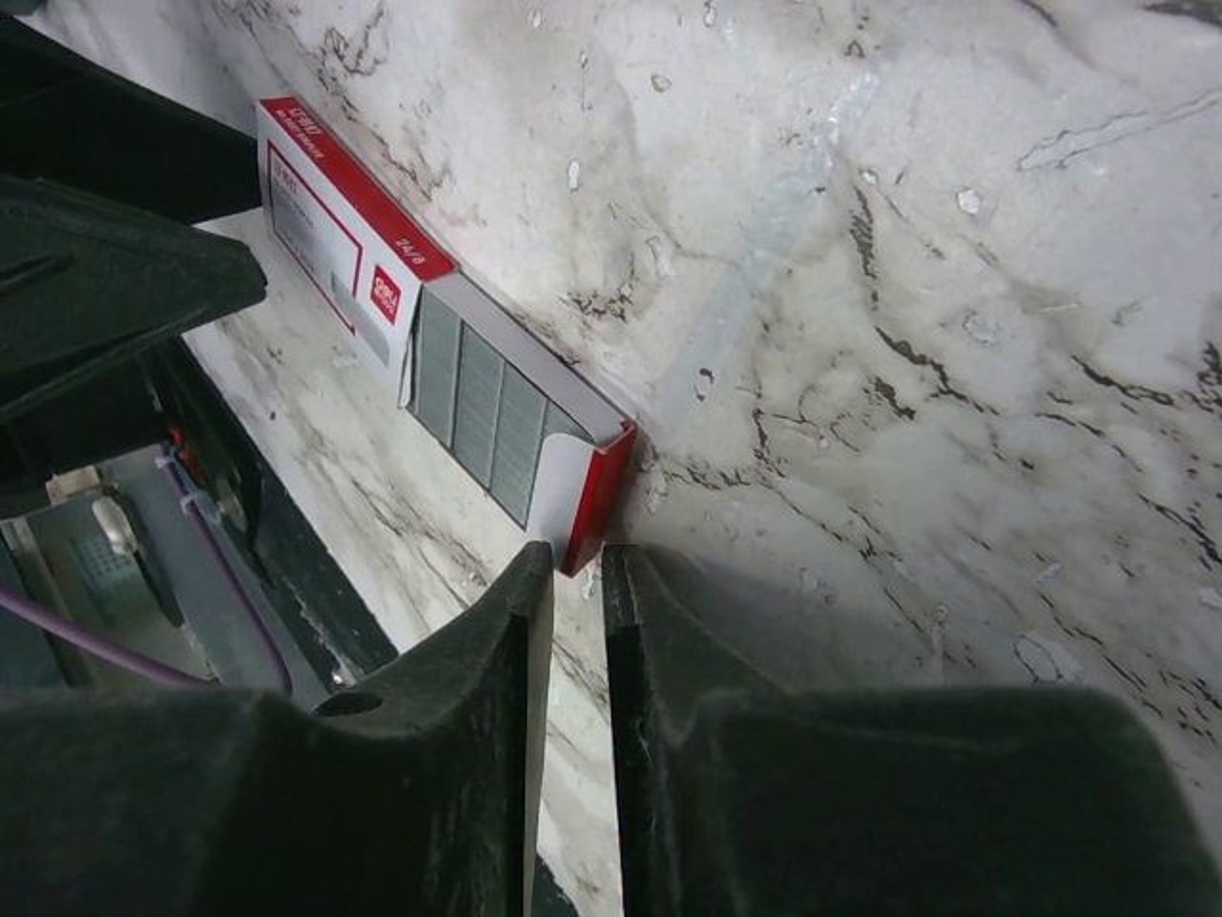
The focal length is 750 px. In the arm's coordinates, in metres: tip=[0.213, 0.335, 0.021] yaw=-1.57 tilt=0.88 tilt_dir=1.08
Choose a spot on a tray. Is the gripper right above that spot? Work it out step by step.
Tray: pixel (577, 493)
Going straight down, the gripper lands at: (580, 554)
Gap right in the image: about 0.002 m
Gap up in the image: about 0.016 m
Image right, in the arm's axes = (cos(yaw), sin(yaw)) = (cos(-1.57), sin(-1.57)) = (0.001, -1.000)
Image up, in the arm's axes = (-sin(yaw), cos(yaw)) = (1.000, 0.001)
Move = gap right * image right + gap up * image up = 0.002 * (0.001, -1.000) + 0.016 * (1.000, 0.001) = (0.016, -0.002) m
Target = tip + move = (0.213, 0.335) + (0.016, -0.002) = (0.229, 0.333) m
Distance to move = sqrt(0.016^2 + (-0.002)^2) = 0.016 m
Lined up (within 0.02 m)? 0.016 < 0.02, so yes
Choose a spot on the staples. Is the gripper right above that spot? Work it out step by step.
Staples: pixel (487, 394)
Going straight down, the gripper lands at: (580, 554)
Gap right in the image: about -0.024 m
Gap up in the image: about 0.027 m
Image right, in the arm's axes = (cos(yaw), sin(yaw)) = (cos(-1.57), sin(-1.57)) = (0.001, -1.000)
Image up, in the arm's axes = (-sin(yaw), cos(yaw)) = (1.000, 0.001)
Move = gap right * image right + gap up * image up = -0.024 * (0.001, -1.000) + 0.027 * (1.000, 0.001) = (0.027, 0.024) m
Target = tip + move = (0.213, 0.335) + (0.027, 0.024) = (0.240, 0.359) m
Distance to move = sqrt(0.027^2 + 0.024^2) = 0.036 m
Lined up (within 0.02 m)? 0.036 >= 0.02, so no
